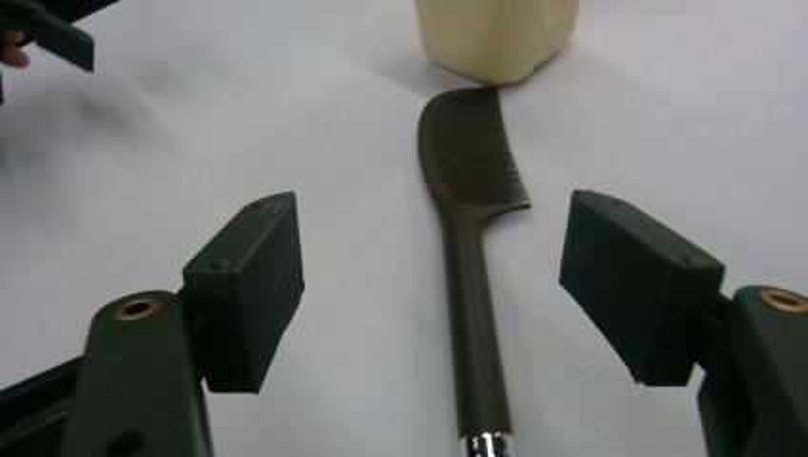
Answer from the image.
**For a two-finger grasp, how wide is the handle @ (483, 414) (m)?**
0.017 metres

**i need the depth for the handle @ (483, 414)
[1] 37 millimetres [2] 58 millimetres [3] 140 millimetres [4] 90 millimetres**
[3]

